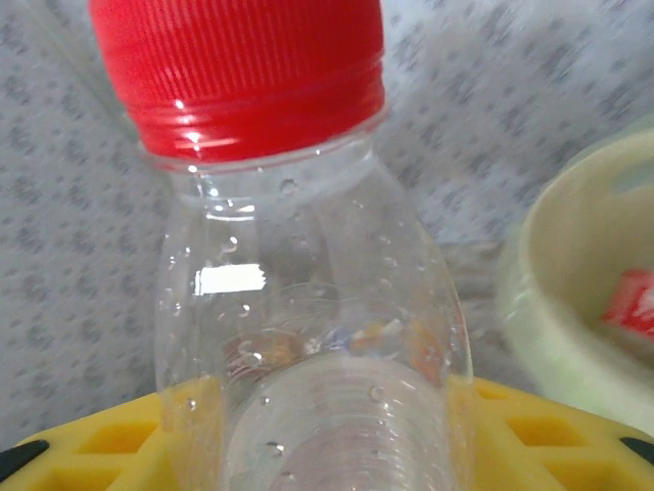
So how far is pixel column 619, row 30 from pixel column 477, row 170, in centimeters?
23.8 centimeters
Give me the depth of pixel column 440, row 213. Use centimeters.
70.9 centimeters
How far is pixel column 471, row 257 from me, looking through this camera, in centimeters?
70.6 centimeters
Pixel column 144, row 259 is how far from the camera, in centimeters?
87.0 centimeters
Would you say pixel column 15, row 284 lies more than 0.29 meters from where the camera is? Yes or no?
yes
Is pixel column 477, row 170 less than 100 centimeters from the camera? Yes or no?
yes
